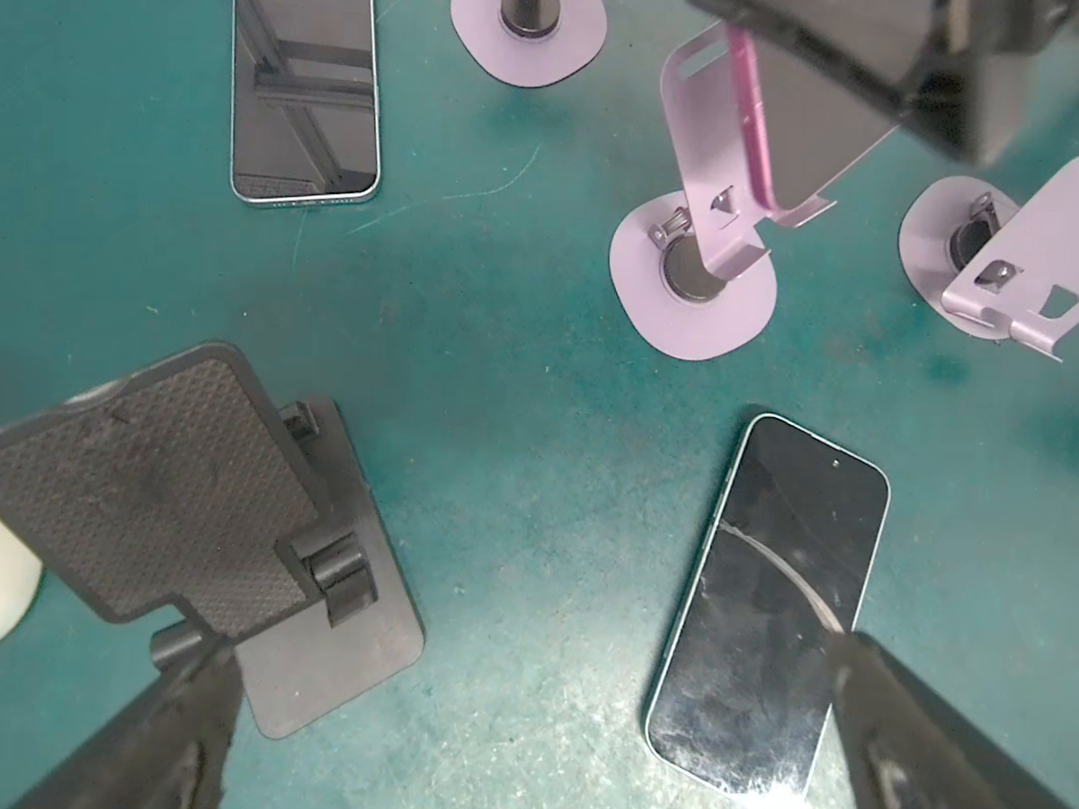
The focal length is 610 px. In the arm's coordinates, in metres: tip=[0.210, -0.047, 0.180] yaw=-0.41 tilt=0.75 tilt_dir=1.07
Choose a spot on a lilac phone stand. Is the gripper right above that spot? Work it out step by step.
Lilac phone stand: at (694, 121)
Going straight down, the gripper lands at: (489, 571)
Gap right in the picture ≈ 0.067 m
Gap up in the picture ≈ 0.147 m
Picture right, in the arm's axes = (cos(yaw), sin(yaw)) = (cos(-0.41), sin(-0.41)) = (0.917, -0.399)
Picture up, in the arm's axes = (-sin(yaw), cos(yaw)) = (0.399, 0.917)
Move = gap right × picture right + gap up × picture up = 0.067 × (0.917, -0.399) + 0.147 × (0.399, 0.917) = (0.120, 0.108) m
New position = tip + move = (0.210, -0.047) + (0.120, 0.108) = (0.330, 0.061) m
Length of the move = √(0.120² + 0.108²) = 0.161 m
Lined up (within 0.02 m)? 0.161 ≥ 0.02, so no
